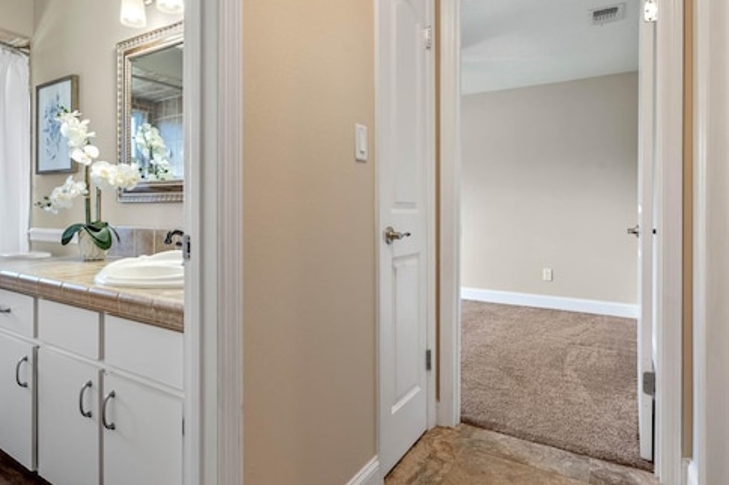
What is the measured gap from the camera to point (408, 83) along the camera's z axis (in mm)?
1791

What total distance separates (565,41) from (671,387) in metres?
2.77

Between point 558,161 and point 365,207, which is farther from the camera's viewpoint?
point 558,161

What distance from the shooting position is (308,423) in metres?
1.23

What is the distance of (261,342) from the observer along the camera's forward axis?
3.44 ft

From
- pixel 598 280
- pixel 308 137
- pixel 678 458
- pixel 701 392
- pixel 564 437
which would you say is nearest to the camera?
pixel 308 137

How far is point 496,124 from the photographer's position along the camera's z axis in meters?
4.90

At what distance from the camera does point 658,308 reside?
1740 millimetres

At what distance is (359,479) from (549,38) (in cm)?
335

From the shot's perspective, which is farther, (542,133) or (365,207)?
(542,133)

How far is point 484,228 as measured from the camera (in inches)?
198

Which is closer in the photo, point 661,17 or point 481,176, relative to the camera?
point 661,17

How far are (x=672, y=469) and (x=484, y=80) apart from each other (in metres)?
3.69

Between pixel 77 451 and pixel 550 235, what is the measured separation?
4465 millimetres

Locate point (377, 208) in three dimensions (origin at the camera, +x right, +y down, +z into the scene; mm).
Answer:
(39, -125, 1540)

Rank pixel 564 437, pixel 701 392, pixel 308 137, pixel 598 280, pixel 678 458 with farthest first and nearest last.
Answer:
pixel 598 280
pixel 564 437
pixel 678 458
pixel 701 392
pixel 308 137

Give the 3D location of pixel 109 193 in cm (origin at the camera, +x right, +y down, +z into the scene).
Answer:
(-136, -26, 214)

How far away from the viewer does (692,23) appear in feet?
5.25

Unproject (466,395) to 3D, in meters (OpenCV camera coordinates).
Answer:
(0.54, 0.83, 2.48)

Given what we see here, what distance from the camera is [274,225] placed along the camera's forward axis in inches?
42.2

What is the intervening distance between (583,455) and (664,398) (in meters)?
0.42

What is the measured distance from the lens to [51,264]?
176 cm

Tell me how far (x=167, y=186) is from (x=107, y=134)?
1.83 feet
